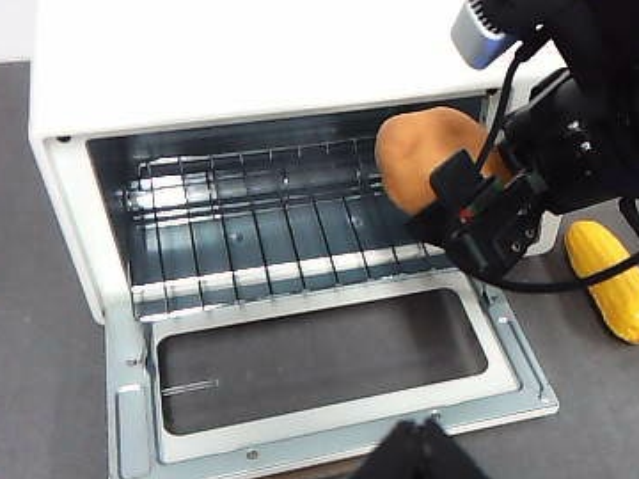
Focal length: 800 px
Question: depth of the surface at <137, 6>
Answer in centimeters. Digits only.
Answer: 57.5

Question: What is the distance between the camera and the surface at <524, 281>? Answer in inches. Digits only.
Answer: 26.1

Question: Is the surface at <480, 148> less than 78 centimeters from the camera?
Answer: Yes

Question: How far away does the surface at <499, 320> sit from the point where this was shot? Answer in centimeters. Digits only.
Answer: 58.4

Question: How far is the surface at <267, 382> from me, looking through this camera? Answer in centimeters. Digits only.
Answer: 59.7

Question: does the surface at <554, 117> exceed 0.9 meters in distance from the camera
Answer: No

